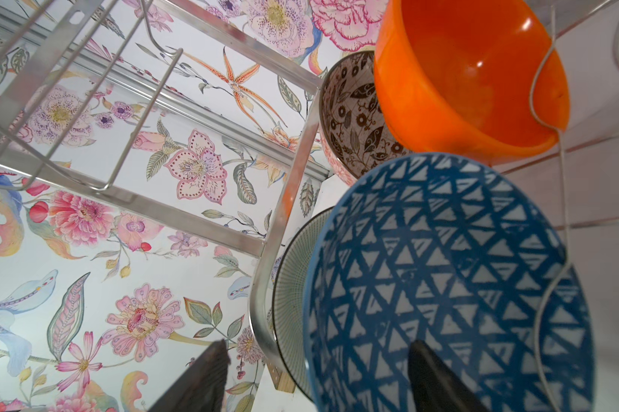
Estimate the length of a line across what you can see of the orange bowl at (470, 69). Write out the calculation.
Real span: about 10.5 cm
Opposite edges: (374, 81), (567, 81)
Apparent span = 567 - 374 = 193 px
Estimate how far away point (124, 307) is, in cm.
55.5
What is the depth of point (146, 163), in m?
0.593
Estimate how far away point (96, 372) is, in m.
0.528
